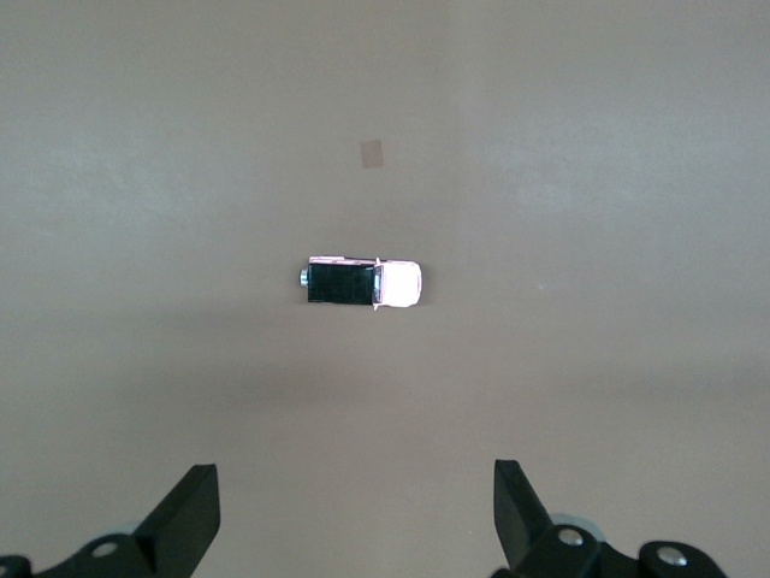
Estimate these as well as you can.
**Grasp planning: width of the car, in centimetres?**
4.9

**What is the depth value of the car, in centimetres?**
50.3

**What would the car measure tip to tip, in centimetres?**
13.5

